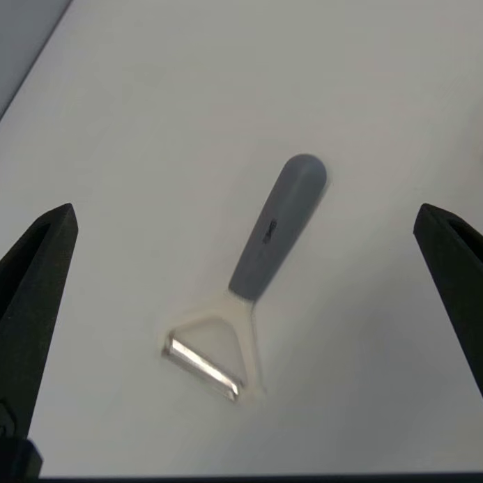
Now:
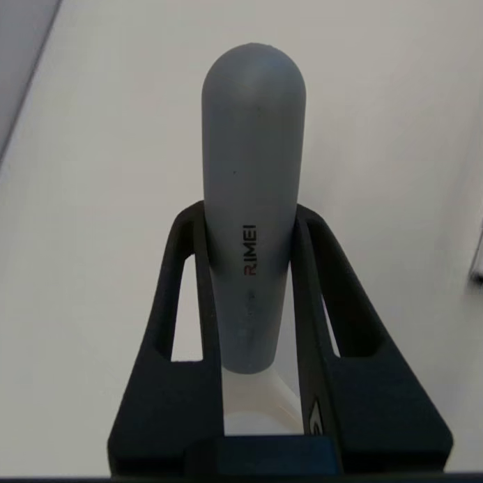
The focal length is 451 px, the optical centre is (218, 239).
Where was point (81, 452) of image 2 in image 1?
[111, 221]
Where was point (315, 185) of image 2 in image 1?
[382, 24]
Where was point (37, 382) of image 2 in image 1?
[88, 155]
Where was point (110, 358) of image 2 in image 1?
[156, 146]
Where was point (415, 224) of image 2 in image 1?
[463, 78]
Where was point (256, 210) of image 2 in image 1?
moved
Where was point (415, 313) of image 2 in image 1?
[437, 158]
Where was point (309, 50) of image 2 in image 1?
out of view
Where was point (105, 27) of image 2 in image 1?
out of view
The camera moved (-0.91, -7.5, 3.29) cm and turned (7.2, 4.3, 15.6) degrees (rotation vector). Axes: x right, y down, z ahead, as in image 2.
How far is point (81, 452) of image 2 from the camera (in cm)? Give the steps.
Same point in image 1: (111, 221)
Lens distortion: small
With the camera's turn undone = (111, 221) rotated by (-7.2, -4.3, -15.6) degrees = (81, 312)
Shift in y = 312 - 452 = -140 px
Pixels from centre = 312 - 239 = 73 px
Depth = (focal length * move down - pixels from centre * move ahead) / shift = (451 * (-7.5) - 73 * 3.29) / (-140) = (-3382.5 - 240.17) / (-140) = -3622.67 / (-140) = 25.9 cm
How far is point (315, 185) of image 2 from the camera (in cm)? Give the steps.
Same point in image 1: (382, 24)
Lens distortion: small
With the camera's turn undone = (382, 24) rotated by (-7.2, -4.3, -15.6) degrees = (286, 64)
Shift in y = 64 - 185 = -121 px
Pixels from centre = 64 - 239 = -175 px
Depth = (focal length * move down - pixels from centre * move ahead) / shift = (451 * (-7.5) - (-175) * 3.29) / (-121) = (-3382.5 - (-575.75)) / (-121) = -2806.75 / (-121) = 23.2 cm
